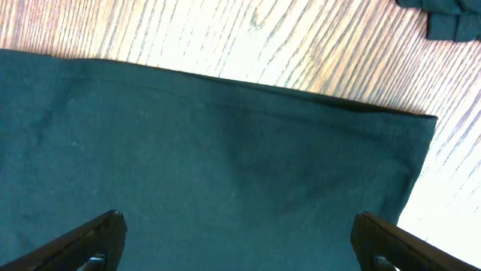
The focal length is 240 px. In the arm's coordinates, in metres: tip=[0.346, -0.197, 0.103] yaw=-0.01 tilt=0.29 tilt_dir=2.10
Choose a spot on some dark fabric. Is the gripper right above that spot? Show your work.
Dark fabric: at (239, 166)
Spot straight below the gripper: (259, 153)
Offset right in the picture ~ -0.016 m
Offset up in the picture ~ -0.012 m
Picture right, in the arm's axes = (cos(yaw), sin(yaw)) = (cos(-0.01), sin(-0.01)) = (1.000, -0.010)
Picture up, in the arm's axes = (-sin(yaw), cos(yaw)) = (0.010, 1.000)
Move = offset right * picture right + offset up * picture up = -0.016 * (1.000, -0.010) + (-0.012) * (0.010, 1.000) = (-0.016, -0.012) m
Goal = tip + move = (0.346, -0.197) + (-0.016, -0.012) = (0.330, -0.209) m
Distance to move = sqrt((-0.016)**2 + (-0.012)**2) = 0.02000 m
Lined up (within 0.02 m)? 0.02000 >= 0.02, so no
